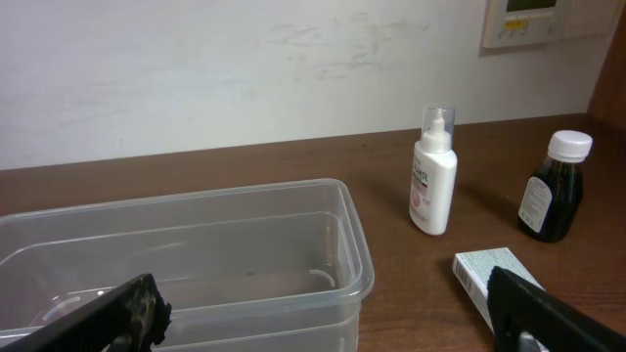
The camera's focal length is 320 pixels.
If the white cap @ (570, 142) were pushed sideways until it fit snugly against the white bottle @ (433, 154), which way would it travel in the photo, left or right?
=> left
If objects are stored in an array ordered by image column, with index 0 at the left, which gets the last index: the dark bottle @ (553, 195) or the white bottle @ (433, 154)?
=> the dark bottle
